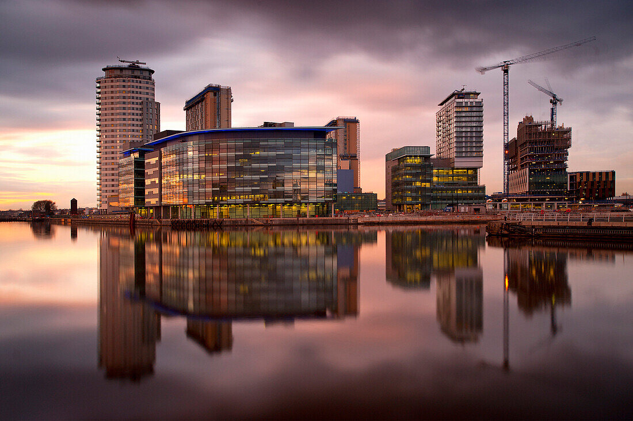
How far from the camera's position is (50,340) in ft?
42.1

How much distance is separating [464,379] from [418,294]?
9669 millimetres

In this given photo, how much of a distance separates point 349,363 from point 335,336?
2396 millimetres

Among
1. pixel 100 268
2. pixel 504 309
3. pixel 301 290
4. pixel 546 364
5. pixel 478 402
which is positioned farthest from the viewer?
pixel 100 268

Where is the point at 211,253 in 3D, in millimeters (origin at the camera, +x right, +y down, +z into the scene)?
(-9721, 3968, 36406)

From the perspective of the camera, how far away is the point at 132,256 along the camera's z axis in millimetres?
35438

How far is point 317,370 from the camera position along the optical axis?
991cm

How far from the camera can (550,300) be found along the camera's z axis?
1731 centimetres

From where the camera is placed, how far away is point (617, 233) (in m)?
45.1

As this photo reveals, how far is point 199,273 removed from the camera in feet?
81.3

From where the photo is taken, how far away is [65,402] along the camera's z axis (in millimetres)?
8430

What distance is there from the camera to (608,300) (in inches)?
690

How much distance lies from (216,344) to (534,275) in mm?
19580

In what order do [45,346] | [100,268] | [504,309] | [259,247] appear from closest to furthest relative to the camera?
[45,346] < [504,309] < [100,268] < [259,247]

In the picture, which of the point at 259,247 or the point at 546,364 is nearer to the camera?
the point at 546,364

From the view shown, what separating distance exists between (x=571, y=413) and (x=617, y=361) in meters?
4.01

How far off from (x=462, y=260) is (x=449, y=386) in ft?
77.3

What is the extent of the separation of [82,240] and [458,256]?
5386 centimetres

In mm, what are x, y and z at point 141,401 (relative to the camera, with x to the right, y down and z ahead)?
(-3787, 4123, 8500)

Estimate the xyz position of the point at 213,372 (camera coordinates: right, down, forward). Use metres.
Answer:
(-2.58, 4.06, 9.87)

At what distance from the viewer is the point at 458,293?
1884 cm

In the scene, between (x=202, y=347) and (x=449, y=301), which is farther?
(x=449, y=301)

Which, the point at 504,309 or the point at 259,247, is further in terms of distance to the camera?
the point at 259,247
